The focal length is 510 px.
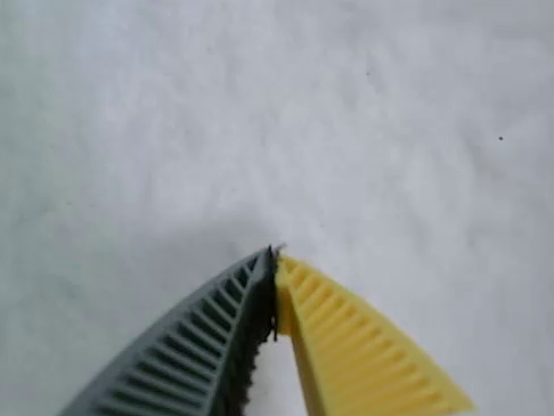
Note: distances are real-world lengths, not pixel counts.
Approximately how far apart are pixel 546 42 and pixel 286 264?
3.84 inches

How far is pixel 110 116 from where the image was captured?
0.507 feet

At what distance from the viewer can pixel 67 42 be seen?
15.8 cm

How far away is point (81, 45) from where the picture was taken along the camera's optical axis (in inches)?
6.20

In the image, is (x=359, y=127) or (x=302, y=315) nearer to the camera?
(x=302, y=315)

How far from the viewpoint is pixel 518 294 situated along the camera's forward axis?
0.136 metres

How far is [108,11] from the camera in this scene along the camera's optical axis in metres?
0.158

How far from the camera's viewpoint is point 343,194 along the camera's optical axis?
0.473 feet

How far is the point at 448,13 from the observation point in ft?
0.475

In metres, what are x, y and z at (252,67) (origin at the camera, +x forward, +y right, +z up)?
(0.151, -0.007, 0.041)

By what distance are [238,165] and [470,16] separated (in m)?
0.080

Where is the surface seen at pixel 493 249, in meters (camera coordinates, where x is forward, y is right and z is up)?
(0.138, 0.059, -0.011)

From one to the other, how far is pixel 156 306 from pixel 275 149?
2.16 inches

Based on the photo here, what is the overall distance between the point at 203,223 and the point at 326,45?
0.063 m

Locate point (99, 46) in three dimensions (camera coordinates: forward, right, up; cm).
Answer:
(15.7, -5.3, 4.9)

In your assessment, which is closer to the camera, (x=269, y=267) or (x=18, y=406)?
(x=269, y=267)

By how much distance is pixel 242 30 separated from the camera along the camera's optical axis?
0.499ft

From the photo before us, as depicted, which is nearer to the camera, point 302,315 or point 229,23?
point 302,315

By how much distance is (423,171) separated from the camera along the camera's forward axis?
5.59 inches

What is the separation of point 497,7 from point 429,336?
9.5 cm

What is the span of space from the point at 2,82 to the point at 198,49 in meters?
0.060
